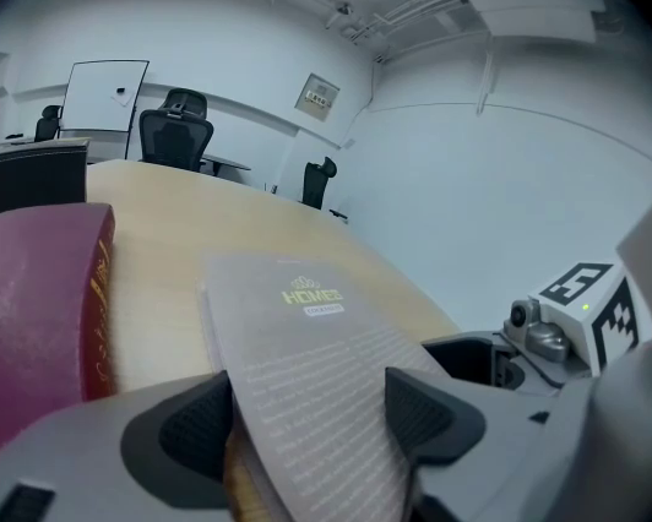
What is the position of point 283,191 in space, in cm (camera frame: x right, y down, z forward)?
(-61.0, -103.3, 262.4)

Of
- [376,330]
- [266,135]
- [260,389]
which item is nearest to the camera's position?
[260,389]

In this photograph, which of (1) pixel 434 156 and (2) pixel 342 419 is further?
(1) pixel 434 156

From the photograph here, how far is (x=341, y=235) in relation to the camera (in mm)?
598

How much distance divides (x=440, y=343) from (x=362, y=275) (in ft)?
0.728

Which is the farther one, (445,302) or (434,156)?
(434,156)

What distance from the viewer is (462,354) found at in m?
0.143

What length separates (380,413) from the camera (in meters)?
0.077

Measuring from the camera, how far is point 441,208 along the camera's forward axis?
1300mm

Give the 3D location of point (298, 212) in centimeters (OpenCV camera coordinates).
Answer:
(-9.5, -17.2, 63.9)

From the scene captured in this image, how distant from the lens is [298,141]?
2341mm

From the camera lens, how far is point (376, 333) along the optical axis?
121mm

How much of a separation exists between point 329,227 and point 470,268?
3.421 feet

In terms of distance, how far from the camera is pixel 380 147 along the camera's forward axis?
1961mm

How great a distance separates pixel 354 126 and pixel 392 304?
2925mm

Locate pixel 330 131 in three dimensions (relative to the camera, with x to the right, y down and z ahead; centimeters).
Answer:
(8.5, -183.8, 237.9)

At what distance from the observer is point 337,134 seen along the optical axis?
243.2 cm

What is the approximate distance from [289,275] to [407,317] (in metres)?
0.244

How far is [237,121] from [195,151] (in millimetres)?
1450

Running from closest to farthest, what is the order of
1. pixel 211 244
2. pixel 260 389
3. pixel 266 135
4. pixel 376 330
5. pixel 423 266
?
pixel 260 389 → pixel 376 330 → pixel 211 244 → pixel 423 266 → pixel 266 135

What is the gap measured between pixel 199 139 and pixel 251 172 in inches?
58.60

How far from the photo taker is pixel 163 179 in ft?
1.241

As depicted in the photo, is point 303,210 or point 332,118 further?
point 332,118
